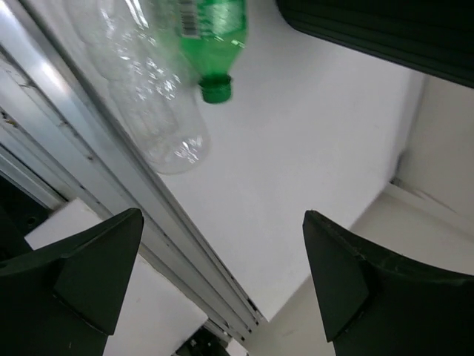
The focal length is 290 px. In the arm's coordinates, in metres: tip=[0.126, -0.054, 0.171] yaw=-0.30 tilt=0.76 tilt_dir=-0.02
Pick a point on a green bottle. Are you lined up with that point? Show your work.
Green bottle: pixel (212, 31)
Spot straight below the gripper: (95, 109)
Error right in the picture ≈ 0.083 m
Error up in the picture ≈ 0.056 m
Picture right, in the arm's axes = (cos(yaw), sin(yaw)) = (cos(-0.30), sin(-0.30)) = (0.955, -0.296)
Picture up, in the arm's axes = (-sin(yaw), cos(yaw)) = (0.296, 0.955)
Move = error right * picture right + error up * picture up = 0.083 * (0.955, -0.296) + 0.056 * (0.296, 0.955) = (0.096, 0.029) m
New position = tip + move = (0.126, -0.054) + (0.096, 0.029) = (0.222, -0.025) m
Length of the move = sqrt(0.096^2 + 0.029^2) = 0.100 m
Lined up (within 0.02 m)? 0.100 >= 0.02, so no
